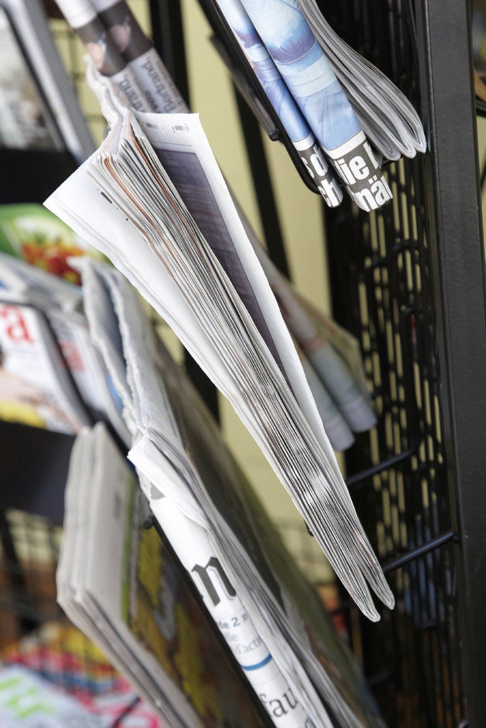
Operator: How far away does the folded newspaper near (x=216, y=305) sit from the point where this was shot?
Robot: 60.5 cm.
